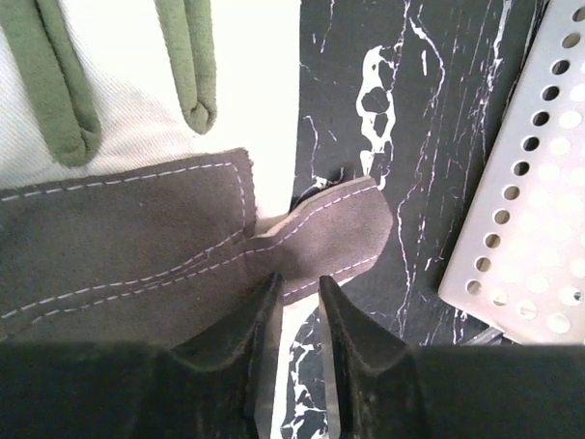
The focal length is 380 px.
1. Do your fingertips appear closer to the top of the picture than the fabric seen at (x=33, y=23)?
no
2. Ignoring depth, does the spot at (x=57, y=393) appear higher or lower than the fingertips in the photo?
lower
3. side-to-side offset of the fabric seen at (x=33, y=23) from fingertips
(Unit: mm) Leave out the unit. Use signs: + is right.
-57
